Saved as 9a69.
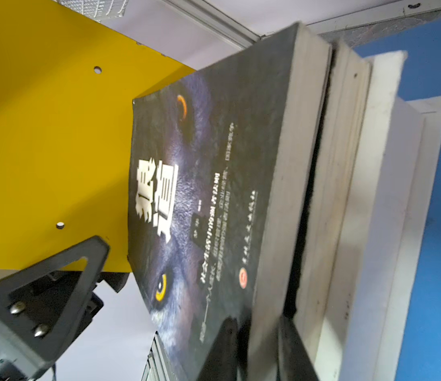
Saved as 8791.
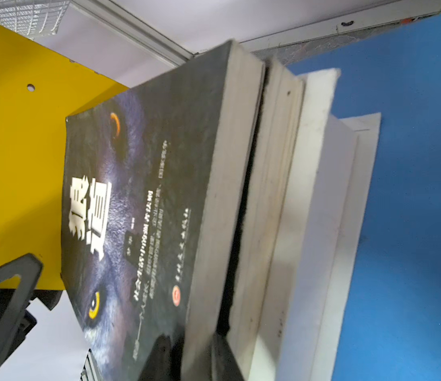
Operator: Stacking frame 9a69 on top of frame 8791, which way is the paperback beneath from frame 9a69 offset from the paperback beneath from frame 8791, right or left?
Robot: right
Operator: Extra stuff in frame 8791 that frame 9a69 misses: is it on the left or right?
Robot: right
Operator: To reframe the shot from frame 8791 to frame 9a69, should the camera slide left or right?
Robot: left
